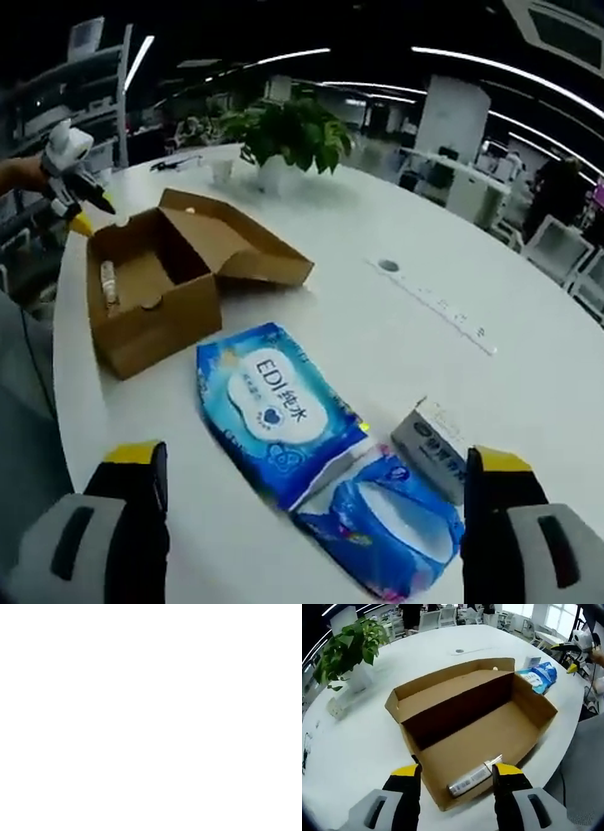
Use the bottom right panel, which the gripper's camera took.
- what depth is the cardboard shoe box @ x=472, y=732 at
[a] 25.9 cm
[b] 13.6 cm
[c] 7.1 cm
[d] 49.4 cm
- [a]
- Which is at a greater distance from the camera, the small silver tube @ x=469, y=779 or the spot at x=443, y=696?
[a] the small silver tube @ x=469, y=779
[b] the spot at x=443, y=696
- [b]
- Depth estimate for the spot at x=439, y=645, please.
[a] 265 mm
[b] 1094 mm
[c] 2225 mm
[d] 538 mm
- [d]
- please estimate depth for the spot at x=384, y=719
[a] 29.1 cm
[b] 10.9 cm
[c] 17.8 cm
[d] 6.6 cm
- [a]
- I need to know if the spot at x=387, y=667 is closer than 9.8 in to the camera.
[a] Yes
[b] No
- [b]
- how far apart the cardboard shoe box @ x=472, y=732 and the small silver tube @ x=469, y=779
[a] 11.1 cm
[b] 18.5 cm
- [a]
